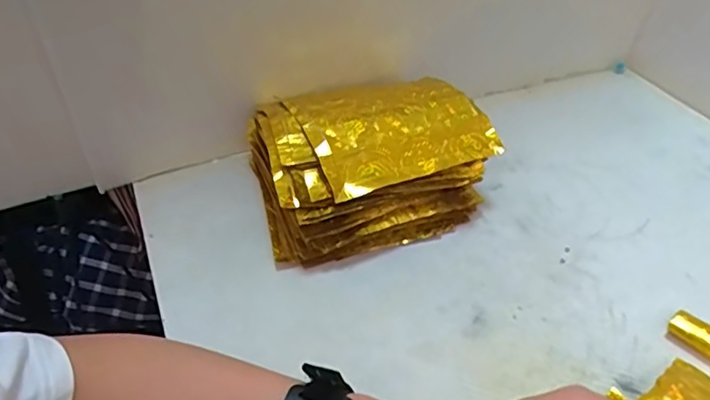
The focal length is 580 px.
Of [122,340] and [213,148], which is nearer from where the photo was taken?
[122,340]

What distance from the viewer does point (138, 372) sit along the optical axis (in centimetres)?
32.1

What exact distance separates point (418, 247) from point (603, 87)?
337 mm

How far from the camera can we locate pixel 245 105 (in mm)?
549

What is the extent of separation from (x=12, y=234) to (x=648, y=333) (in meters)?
0.699

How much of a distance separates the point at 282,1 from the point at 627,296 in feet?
1.100

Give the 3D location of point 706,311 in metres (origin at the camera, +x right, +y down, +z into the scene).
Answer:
(0.258, 0.081, 0.423)

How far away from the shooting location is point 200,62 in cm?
42.3

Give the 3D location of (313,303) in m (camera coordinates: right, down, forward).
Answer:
(-0.031, 0.077, 0.432)

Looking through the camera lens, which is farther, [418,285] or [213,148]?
[213,148]

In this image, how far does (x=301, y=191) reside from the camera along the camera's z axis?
0.422 metres

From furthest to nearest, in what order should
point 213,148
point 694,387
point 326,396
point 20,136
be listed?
1. point 213,148
2. point 20,136
3. point 694,387
4. point 326,396

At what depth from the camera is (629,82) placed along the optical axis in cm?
65.8

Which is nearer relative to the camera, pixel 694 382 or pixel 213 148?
pixel 694 382

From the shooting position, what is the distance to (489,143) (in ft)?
1.548

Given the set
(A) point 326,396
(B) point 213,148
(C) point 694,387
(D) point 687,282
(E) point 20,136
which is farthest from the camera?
(B) point 213,148

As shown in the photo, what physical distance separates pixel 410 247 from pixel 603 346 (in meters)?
0.156

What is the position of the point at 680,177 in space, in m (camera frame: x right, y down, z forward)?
(0.301, -0.021, 0.534)

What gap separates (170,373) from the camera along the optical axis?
0.321 m

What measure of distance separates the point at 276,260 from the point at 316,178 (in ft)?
0.247

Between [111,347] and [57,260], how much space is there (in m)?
0.447

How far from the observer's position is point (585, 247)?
18.50 inches

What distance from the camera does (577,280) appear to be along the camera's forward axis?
442mm
